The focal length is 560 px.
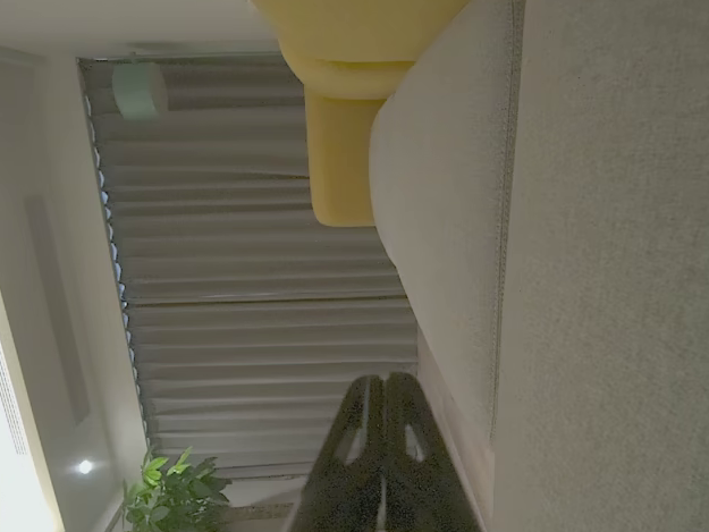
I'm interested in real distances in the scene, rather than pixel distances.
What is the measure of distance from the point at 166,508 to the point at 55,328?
1369 millimetres

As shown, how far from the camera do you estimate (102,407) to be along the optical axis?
401.6 centimetres

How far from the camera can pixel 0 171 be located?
3179 millimetres

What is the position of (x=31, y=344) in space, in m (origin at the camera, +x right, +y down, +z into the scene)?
(-1.893, 0.462, 3.298)

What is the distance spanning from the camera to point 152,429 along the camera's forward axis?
4.105 metres

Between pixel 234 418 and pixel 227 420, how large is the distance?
0.055 meters

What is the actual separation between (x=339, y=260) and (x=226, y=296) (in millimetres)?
823

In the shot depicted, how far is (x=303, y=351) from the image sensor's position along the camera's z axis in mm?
3993

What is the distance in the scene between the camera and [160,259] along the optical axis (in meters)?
3.848

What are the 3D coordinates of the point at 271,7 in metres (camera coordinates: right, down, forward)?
(-0.130, -0.407, 0.957)

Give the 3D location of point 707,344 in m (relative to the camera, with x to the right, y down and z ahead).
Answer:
(0.110, 0.024, 0.167)

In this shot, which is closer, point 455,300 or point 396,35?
point 455,300

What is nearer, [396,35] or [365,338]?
[396,35]

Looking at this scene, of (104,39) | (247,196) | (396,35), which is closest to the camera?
(396,35)

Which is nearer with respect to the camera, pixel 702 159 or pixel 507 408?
pixel 702 159

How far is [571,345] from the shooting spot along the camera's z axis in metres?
0.264

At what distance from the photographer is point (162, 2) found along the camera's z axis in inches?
87.79

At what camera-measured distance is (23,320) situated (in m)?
3.257

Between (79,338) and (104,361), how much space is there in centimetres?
22.4

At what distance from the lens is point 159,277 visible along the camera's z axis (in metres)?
3.874

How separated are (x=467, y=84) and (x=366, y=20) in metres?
0.410

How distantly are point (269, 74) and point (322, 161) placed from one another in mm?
1064

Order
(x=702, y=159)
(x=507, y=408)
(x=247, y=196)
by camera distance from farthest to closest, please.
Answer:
(x=247, y=196) → (x=507, y=408) → (x=702, y=159)
